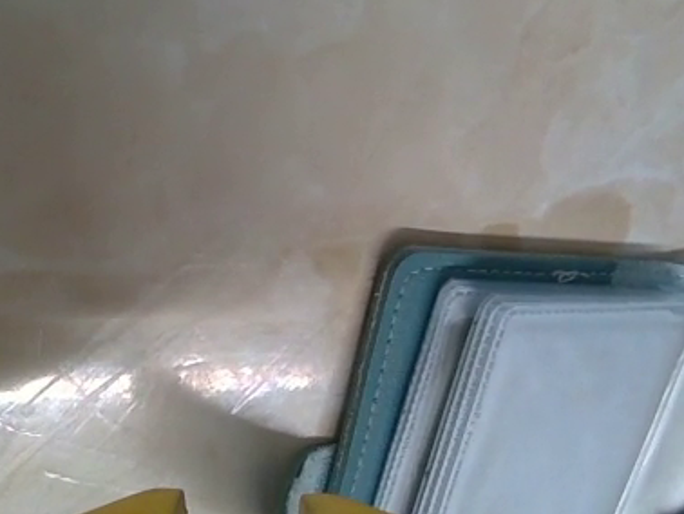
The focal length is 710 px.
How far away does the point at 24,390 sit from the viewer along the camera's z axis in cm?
10.3

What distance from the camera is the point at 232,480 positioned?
0.427 ft

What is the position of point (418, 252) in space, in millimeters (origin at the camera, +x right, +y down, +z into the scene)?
(13, -1, 129)

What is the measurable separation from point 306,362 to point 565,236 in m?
0.06

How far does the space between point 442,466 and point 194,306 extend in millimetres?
58

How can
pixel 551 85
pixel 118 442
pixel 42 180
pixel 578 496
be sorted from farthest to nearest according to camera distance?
pixel 578 496 > pixel 551 85 > pixel 118 442 > pixel 42 180

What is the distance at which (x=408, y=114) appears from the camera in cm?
12.1

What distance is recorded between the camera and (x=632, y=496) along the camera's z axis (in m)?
0.18

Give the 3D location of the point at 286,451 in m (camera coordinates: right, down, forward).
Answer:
(-0.011, 0.037, 0.134)

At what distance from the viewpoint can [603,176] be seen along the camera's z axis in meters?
0.15

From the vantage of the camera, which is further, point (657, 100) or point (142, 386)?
point (657, 100)

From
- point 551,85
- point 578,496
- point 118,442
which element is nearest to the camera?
point 118,442

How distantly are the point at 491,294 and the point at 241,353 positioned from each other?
0.152 feet

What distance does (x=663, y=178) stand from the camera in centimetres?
16.0

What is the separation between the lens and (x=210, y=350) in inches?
4.62

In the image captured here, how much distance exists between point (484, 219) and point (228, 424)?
0.06 m

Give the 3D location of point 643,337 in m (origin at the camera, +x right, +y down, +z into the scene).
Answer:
(0.062, 0.017, 0.158)

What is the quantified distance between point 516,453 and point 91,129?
4.09 inches

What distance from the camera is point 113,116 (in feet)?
0.31

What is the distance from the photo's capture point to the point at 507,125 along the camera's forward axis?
0.13 m

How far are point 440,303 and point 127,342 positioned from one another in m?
0.06

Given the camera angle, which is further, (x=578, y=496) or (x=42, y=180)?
(x=578, y=496)

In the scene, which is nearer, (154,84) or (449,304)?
(154,84)
